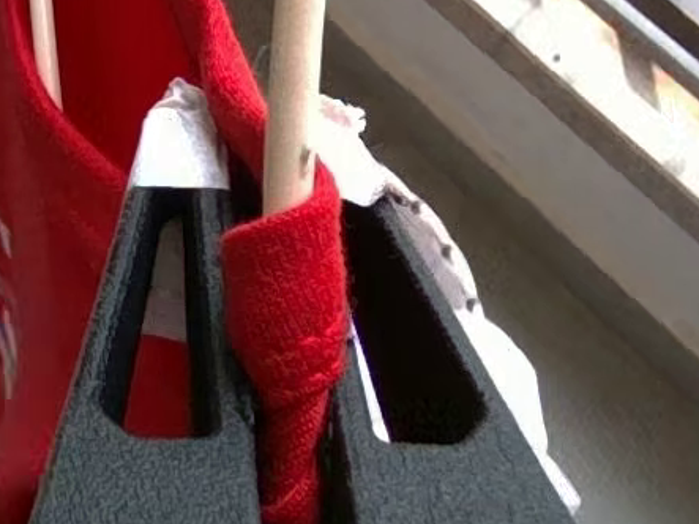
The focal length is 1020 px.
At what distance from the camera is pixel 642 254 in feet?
2.685

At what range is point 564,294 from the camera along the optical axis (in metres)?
0.909

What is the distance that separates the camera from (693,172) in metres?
0.736

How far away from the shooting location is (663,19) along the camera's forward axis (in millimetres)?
726
